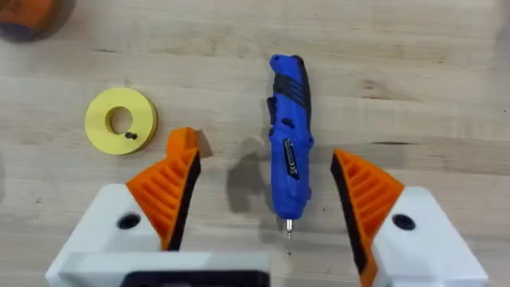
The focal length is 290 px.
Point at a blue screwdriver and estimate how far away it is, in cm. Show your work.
Position in the image: (289, 103)
Opposite edges: (287, 56), (295, 220)
Size in pixels = √((295 − 287)² + (220 − 56)²) = 164 px
Actual size ≈ 20.2 cm
Depth = focal length × actual size ÷ size in pixels = 290 × 20.2 ÷ 164 = 35.7 cm
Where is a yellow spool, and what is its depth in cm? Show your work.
Position in the image: (112, 143)
Opposite edges: (85, 121), (157, 121)
Size in pixels = 157 − 85 = 72 px
Actual size ≈ 9.2 cm
Depth = focal length × actual size ÷ size in pixels = 290 × 9.2 ÷ 72 = 37.1 cm
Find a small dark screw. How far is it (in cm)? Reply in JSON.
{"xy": [130, 135], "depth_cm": 36.8}
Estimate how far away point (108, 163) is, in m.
0.390
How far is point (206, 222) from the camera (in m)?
0.382
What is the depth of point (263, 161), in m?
0.389
